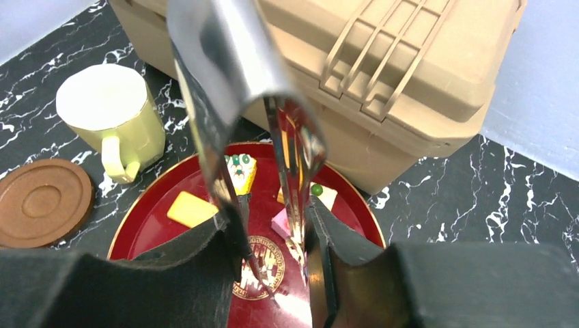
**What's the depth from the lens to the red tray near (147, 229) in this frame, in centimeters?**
34.2 cm or so.

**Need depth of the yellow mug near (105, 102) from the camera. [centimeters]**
Close to 28.7 cm.

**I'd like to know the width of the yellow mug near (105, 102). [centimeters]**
Around 7.9 cm, I'd say.

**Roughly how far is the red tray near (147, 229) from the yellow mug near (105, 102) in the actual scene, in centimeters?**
~14.7 cm

